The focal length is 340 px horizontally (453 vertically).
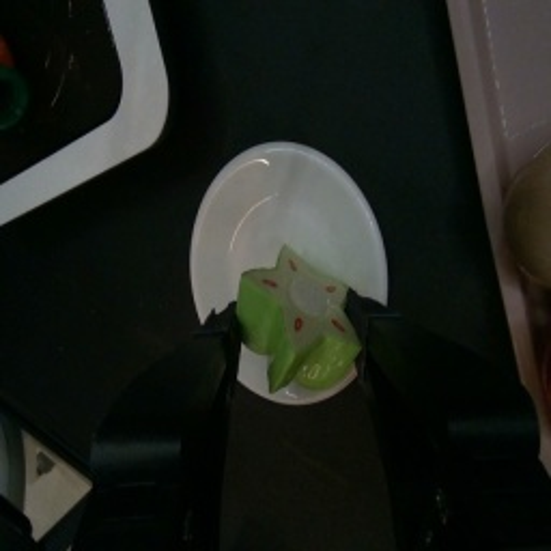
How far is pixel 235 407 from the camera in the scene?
200mm

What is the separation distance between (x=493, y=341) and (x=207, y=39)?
16.9 cm

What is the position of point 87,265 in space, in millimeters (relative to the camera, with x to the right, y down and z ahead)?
(-122, -4, 215)

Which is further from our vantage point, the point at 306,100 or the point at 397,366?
the point at 306,100

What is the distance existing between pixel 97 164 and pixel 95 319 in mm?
97

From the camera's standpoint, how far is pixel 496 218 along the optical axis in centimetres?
13.0

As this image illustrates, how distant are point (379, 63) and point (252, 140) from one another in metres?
0.063

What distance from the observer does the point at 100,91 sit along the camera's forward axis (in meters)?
0.185

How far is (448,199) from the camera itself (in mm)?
142

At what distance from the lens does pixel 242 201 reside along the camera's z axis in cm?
16.5

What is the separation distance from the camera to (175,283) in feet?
0.640

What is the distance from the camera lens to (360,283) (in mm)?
153

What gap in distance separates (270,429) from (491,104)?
16.0 centimetres

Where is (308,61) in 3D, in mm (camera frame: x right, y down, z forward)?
(14, -71, 151)

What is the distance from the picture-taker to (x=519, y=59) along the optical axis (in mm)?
125

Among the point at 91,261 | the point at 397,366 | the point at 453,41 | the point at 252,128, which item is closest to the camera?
the point at 397,366

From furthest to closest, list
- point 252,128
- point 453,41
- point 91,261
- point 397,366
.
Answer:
point 91,261, point 252,128, point 453,41, point 397,366

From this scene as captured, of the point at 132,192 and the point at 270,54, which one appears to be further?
the point at 132,192

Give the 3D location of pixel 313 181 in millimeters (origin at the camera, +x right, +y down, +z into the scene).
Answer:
(16, -31, 153)

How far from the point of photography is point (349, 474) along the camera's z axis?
0.607ft

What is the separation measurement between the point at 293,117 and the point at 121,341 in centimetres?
15.1

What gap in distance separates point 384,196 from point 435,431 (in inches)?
3.60
